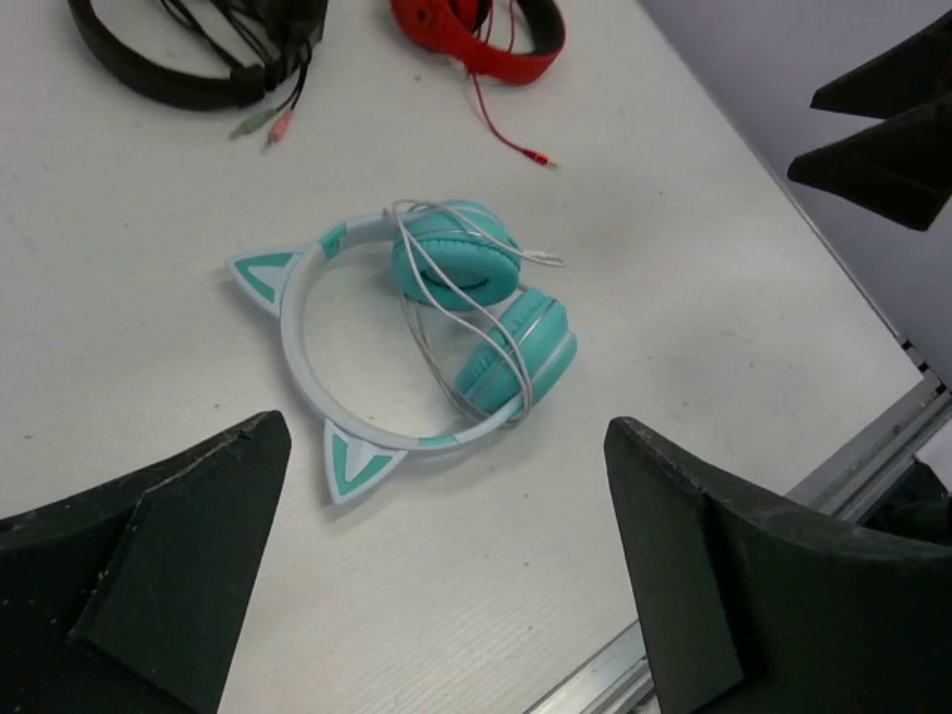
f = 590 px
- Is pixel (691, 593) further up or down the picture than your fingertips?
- down
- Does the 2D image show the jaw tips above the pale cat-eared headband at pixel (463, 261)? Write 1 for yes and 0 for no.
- 0
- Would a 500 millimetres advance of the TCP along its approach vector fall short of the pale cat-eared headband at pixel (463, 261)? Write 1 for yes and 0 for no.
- 0
